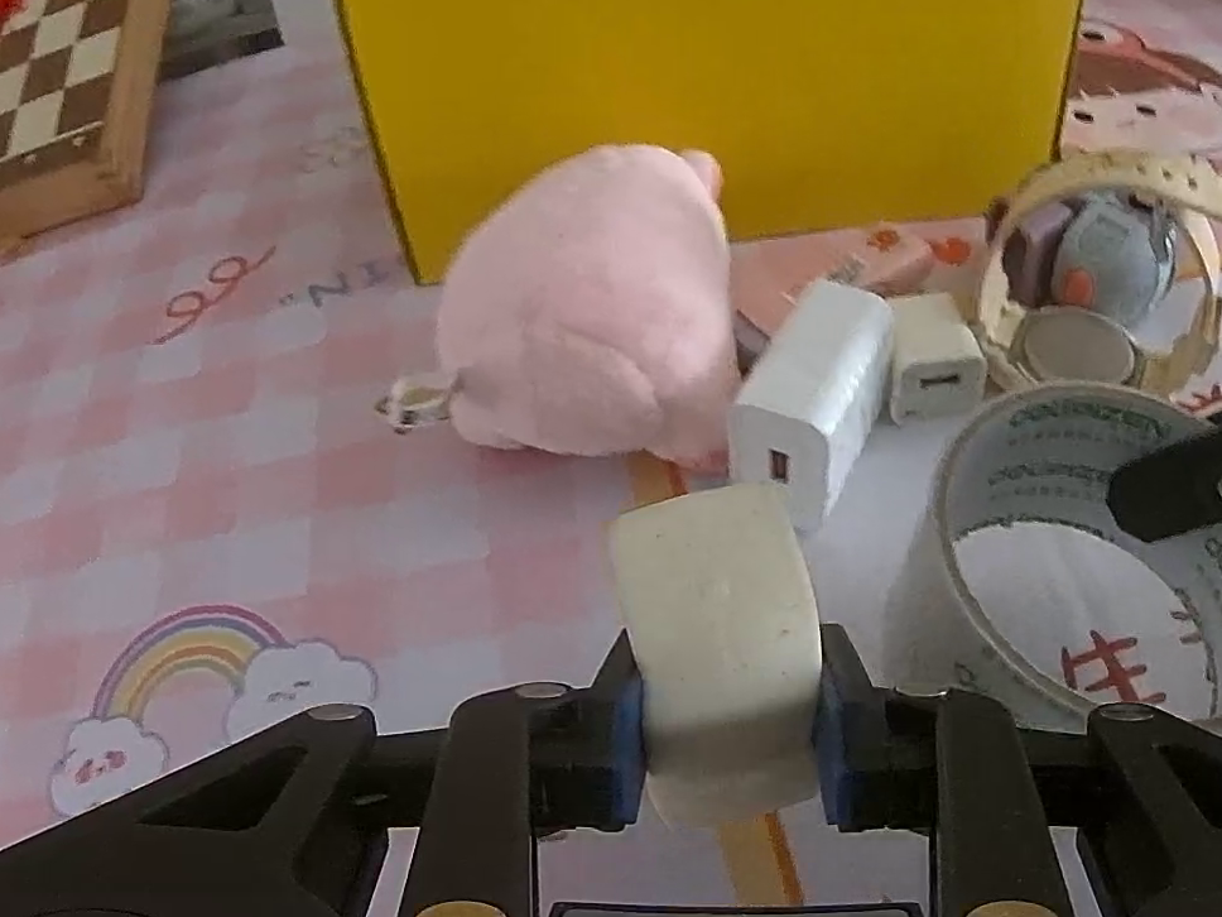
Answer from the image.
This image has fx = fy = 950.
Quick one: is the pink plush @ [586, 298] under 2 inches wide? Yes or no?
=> no
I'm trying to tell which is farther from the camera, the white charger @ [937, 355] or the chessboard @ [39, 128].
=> the chessboard
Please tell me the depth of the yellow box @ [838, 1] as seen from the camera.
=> 0.272 metres
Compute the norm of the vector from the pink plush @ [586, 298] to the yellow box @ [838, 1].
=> 0.132 metres
